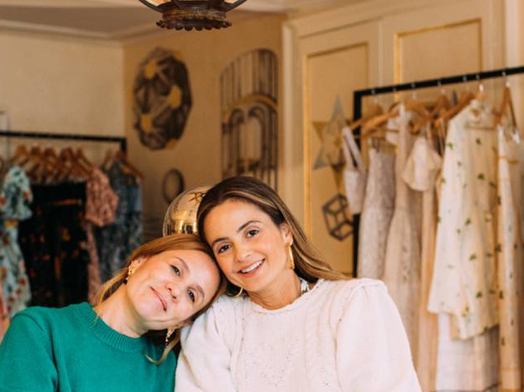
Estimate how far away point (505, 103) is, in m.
4.266
